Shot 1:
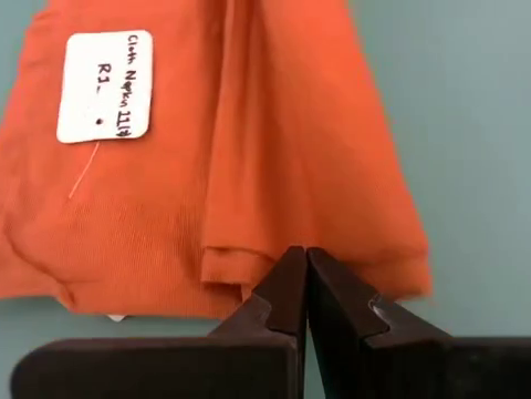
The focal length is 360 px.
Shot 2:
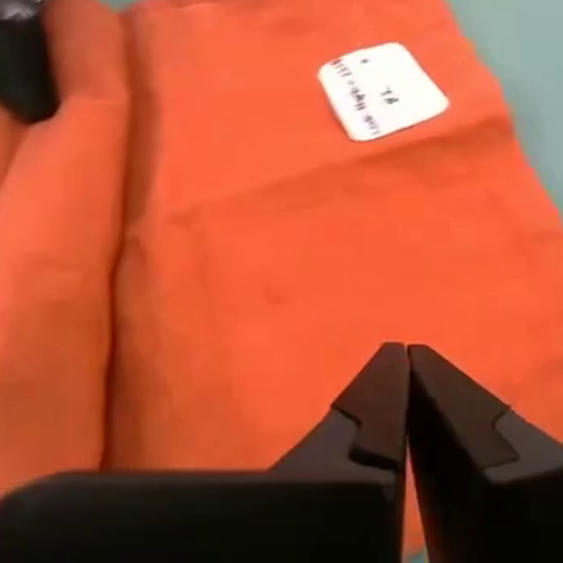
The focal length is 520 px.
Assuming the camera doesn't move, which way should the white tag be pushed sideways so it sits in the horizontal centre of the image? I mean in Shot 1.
right
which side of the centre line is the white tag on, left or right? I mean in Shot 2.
right
